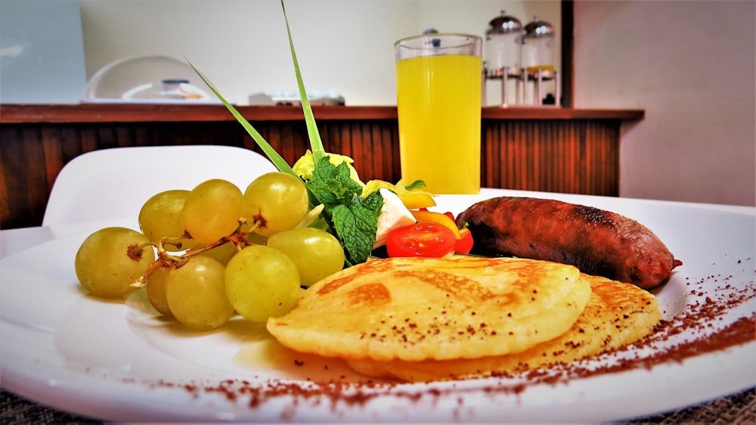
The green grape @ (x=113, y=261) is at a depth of 18.6 centimeters.
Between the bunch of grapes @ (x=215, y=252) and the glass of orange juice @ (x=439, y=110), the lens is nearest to the bunch of grapes.
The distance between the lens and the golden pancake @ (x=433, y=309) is 16.2 centimeters.
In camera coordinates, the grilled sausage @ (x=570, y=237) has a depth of 24.1 centimeters.
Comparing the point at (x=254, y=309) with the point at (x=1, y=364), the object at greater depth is the point at (x=254, y=309).
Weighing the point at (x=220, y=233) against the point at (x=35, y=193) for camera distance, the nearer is the point at (x=220, y=233).
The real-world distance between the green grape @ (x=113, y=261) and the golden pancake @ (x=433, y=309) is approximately 9.8 centimeters.
